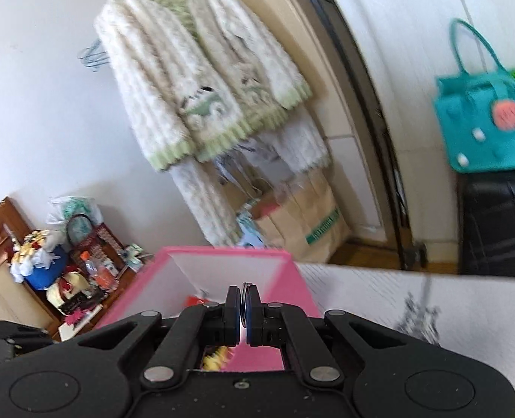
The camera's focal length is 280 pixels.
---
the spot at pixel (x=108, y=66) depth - 112 cm.
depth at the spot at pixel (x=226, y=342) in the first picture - 9 cm.
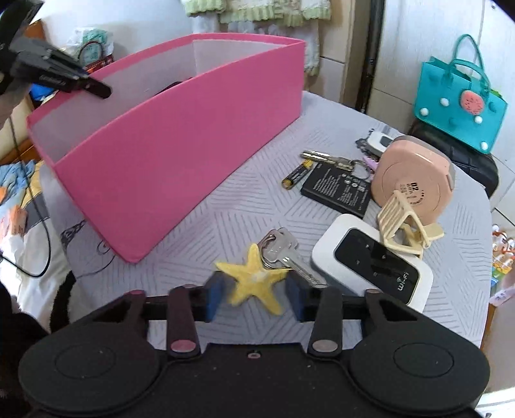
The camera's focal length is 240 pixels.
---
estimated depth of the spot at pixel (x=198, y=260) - 18 cm.
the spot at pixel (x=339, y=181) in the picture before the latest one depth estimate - 120 cm.
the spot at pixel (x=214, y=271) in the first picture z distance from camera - 35 cm.
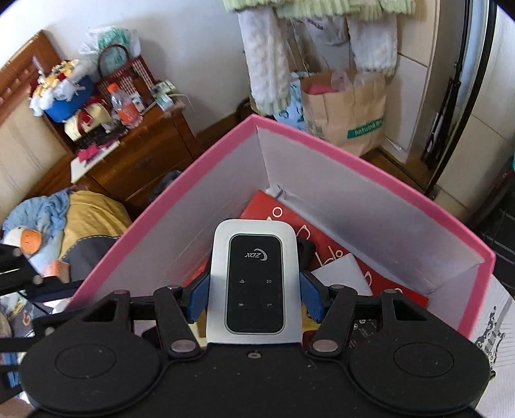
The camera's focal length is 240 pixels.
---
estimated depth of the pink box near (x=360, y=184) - 16 cm.
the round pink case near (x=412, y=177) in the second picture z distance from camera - 17 cm.
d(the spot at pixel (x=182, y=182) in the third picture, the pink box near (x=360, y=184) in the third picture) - 13 cm.
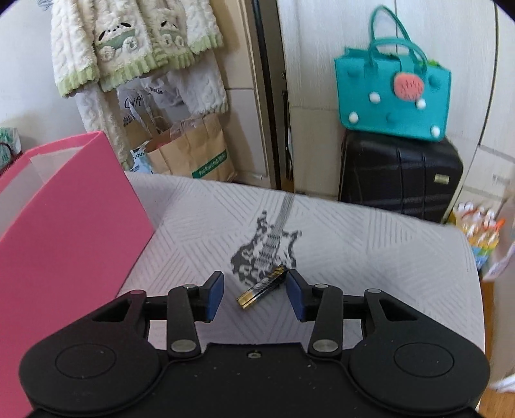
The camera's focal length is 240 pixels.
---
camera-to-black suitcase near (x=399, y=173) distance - 54 cm.
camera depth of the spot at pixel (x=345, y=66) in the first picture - 56 cm.
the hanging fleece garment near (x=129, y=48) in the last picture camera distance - 49 cm.
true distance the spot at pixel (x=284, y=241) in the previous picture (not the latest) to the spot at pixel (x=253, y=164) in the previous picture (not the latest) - 10 cm.
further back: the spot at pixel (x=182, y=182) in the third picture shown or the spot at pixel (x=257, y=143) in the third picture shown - The spot at pixel (x=257, y=143) in the third picture shown.
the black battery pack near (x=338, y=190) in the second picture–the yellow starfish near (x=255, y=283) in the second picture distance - 12 cm.
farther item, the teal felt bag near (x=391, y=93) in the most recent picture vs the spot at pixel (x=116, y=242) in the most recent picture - The teal felt bag near (x=391, y=93) in the most recent picture.
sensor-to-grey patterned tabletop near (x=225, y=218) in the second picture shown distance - 21 cm.
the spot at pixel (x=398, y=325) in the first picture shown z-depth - 25 cm.
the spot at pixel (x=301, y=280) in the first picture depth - 27 cm.
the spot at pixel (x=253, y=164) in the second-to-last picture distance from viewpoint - 22 cm.
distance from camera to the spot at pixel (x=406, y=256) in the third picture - 17 cm.
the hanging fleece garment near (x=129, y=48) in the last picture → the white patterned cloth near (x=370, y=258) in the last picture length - 78 cm.
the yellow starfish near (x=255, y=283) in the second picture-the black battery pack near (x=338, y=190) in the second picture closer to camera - The yellow starfish.
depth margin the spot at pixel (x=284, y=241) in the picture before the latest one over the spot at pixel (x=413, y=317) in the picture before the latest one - 8 cm.
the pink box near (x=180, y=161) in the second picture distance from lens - 17 cm.
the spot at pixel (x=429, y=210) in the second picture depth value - 17 cm.
